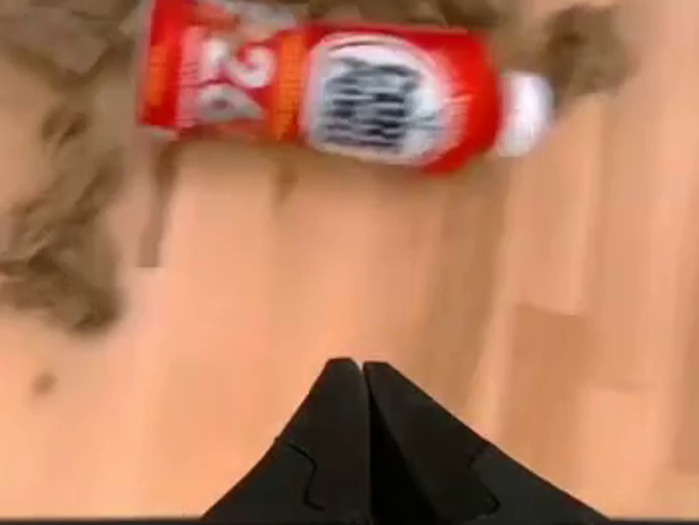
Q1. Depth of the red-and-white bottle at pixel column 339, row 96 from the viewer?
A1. 10.8 inches

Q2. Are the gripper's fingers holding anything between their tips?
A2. No, they're empty.

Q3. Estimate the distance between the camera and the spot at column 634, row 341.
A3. 14.6 inches

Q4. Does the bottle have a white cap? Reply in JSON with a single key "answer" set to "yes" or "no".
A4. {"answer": "yes"}

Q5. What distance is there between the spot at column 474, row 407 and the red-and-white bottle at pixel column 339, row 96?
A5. 6.8 inches

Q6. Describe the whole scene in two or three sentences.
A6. A red bottle with a white cap lies on its side on a light wood-patterned surface, with crumpled brown material around it and off to the left. The black tips of a gripper come in from the bottom of the view. The picture is rather blurry.

